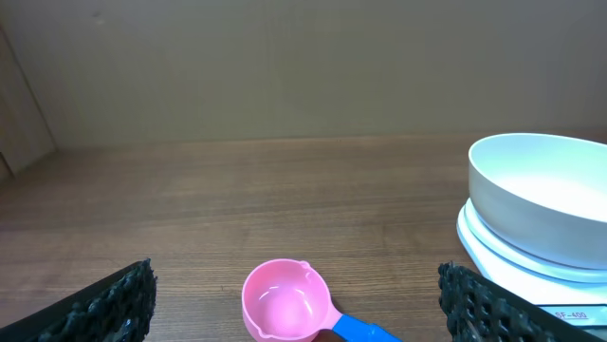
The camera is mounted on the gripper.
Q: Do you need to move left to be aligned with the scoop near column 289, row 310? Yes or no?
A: yes
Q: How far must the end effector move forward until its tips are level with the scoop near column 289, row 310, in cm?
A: 12
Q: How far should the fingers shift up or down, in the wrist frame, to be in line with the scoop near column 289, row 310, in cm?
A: 16 down
